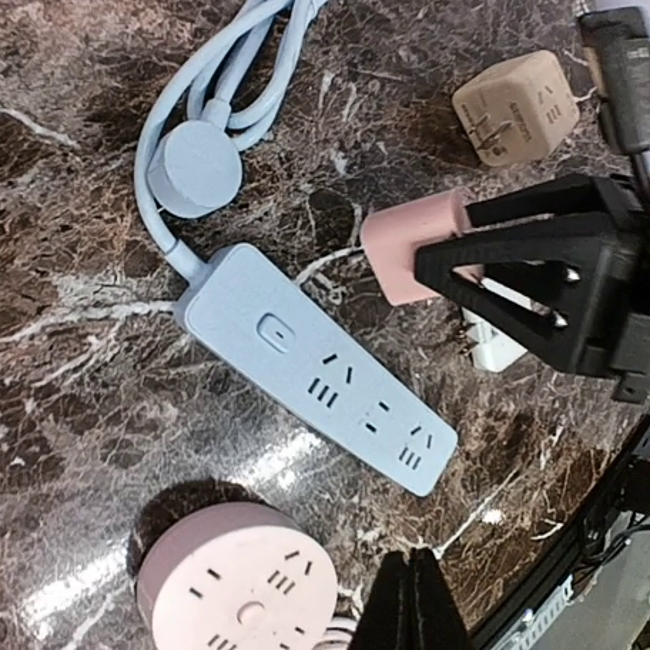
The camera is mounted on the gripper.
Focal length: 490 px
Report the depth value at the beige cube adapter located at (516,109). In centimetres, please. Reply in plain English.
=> The image puts the beige cube adapter located at (516,109) at a depth of 26.6 centimetres.
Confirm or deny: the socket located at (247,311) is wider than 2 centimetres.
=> Yes
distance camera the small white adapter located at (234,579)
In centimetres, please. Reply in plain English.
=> The small white adapter located at (234,579) has a depth from the camera of 19.0 centimetres.
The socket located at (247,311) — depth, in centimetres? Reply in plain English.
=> From the viewpoint of this photo, the socket located at (247,311) is 19.2 centimetres away.
